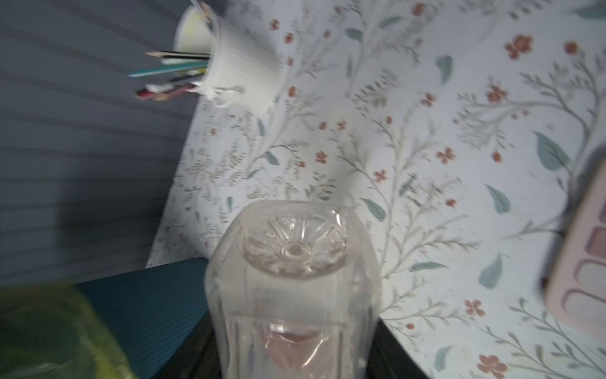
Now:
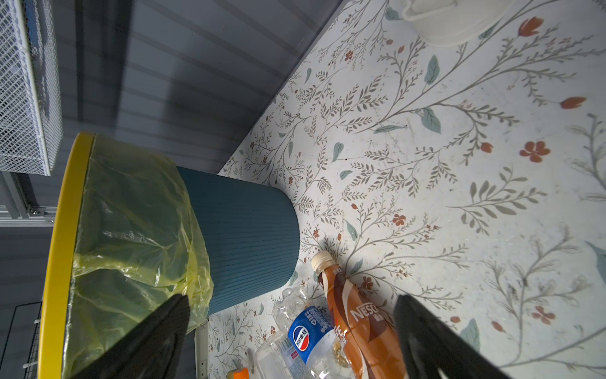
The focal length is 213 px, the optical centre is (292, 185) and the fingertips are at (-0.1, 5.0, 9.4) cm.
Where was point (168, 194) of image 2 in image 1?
[60, 313]
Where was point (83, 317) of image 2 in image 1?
out of view
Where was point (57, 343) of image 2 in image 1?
out of view
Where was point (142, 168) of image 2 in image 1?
[24, 303]
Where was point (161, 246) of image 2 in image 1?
[58, 366]
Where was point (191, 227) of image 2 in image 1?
[97, 334]
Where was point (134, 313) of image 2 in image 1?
out of view
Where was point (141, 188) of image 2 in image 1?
[26, 320]
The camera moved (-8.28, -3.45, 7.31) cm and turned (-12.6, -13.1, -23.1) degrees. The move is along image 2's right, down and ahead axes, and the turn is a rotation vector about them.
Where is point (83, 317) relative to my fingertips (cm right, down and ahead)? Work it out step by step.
Match in image 1: out of view, so can't triangulate
Depth by eye ≈ 17.7 cm
Right of the camera ≈ -17.4 cm
Down from the camera ≈ 10.4 cm
From the fingertips = (right, down, depth) − fingertips = (-17.4, 10.4, 17.7) − (-0.1, 5.0, 9.4) = (-17.3, 5.4, 8.3) cm
Is that point where the fingertips would close? no
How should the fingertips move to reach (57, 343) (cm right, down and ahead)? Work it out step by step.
Match in image 1: out of view, so can't triangulate
Depth by eye ≈ 16.7 cm
Right of the camera ≈ -18.5 cm
Down from the camera ≈ 11.7 cm
From the fingertips = (right, down, depth) − fingertips = (-18.5, 11.7, 16.7) − (-0.1, 5.0, 9.4) = (-18.4, 6.7, 7.3) cm
Is that point where the fingertips would close? no
